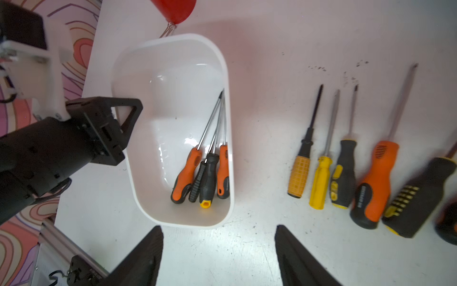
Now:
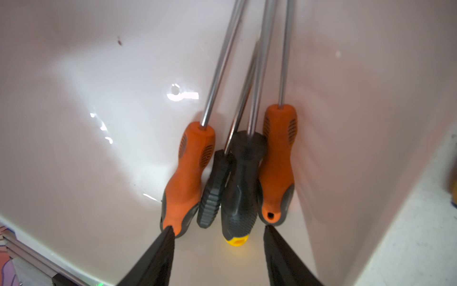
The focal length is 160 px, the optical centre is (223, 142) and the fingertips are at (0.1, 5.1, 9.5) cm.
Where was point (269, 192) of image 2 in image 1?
[219, 179]
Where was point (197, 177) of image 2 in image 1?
[192, 169]
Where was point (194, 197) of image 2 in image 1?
[189, 179]
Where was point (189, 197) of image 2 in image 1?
[187, 178]
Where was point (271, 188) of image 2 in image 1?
[220, 177]
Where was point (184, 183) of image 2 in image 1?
[187, 171]
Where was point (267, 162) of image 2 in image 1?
[219, 166]
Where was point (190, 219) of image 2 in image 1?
[186, 193]
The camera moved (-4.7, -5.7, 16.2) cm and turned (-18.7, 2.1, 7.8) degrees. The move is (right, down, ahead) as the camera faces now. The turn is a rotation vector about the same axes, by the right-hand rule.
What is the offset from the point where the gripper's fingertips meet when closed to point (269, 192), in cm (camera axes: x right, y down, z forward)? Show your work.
In image 1: (219, 179)
Lens distortion: small
Corrected for the turn = (219, 179) rotated by (18.7, -2.1, -7.8) degrees = (215, 127)
Shift in y = 127 - 192 = -65 px
Pixels from centre = 127 - 142 = -15 px
Depth = (focal length · move down - pixels from centre · move ahead) / shift = (160 · (-5.7) - (-15) · 16.2) / (-65) = (-912 - (-243)) / (-65) = -669 / (-65) = 10.3 cm
Right of the camera ≈ 3.0 cm
Down from the camera ≈ 3.0 cm
From the fingertips = (right, down, depth) - fingertips = (3.0, 3.0, 10.3) - (0.1, 5.1, 9.5) = (2.9, -2.1, 0.8) cm
Would the fingertips close on that exact spot? no
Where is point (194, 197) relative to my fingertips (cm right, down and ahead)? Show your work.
In image 1: (189, 179)
Lens distortion: small
Corrected for the turn = (189, 179) rotated by (18.7, -2.1, -7.8) degrees = (185, 131)
Shift in y = 131 - 197 = -66 px
Pixels from centre = 131 - 142 = -11 px
Depth = (focal length · move down - pixels from centre · move ahead) / shift = (160 · (-5.7) - (-11) · 16.2) / (-66) = (-912 - (-178.2)) / (-66) = -733.8 / (-66) = 11.1 cm
Right of the camera ≈ -2.0 cm
Down from the camera ≈ 3.6 cm
From the fingertips = (right, down, depth) - fingertips = (-2.0, 3.6, 11.1) - (0.1, 5.1, 9.5) = (-2.1, -1.5, 1.6) cm
Would the fingertips close on that exact spot? no
